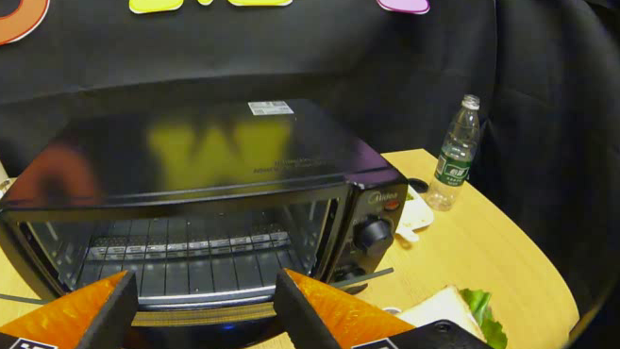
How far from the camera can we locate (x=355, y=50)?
0.603m

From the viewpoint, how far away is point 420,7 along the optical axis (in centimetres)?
59.8

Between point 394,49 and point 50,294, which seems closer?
point 50,294

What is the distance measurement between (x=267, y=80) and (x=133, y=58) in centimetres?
26.5

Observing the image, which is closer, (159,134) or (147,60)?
(159,134)

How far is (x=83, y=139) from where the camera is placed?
0.750 ft

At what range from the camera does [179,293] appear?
25.0 centimetres

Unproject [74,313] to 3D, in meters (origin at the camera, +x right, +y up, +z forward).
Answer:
(-0.083, -0.065, 0.078)

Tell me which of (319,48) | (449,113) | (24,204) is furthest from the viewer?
(449,113)

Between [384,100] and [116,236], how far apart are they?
639 millimetres

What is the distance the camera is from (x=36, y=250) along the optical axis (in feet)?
0.511

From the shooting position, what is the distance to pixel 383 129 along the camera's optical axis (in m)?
0.741

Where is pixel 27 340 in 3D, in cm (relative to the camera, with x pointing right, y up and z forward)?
(-7.6, -6.1, 4.6)

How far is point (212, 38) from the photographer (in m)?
0.484

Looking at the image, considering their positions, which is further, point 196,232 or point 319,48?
point 319,48

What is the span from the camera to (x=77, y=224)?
0.244 m

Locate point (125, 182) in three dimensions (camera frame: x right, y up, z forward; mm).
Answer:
(-122, -8, 173)

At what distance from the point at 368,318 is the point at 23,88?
0.663 metres

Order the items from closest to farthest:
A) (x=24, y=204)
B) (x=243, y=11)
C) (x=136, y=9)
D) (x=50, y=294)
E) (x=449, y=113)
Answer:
(x=24, y=204) < (x=50, y=294) < (x=136, y=9) < (x=243, y=11) < (x=449, y=113)

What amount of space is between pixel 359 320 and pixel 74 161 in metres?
0.240

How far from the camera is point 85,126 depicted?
259 millimetres

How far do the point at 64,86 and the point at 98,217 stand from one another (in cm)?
46.2

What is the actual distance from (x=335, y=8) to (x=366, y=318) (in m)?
0.625
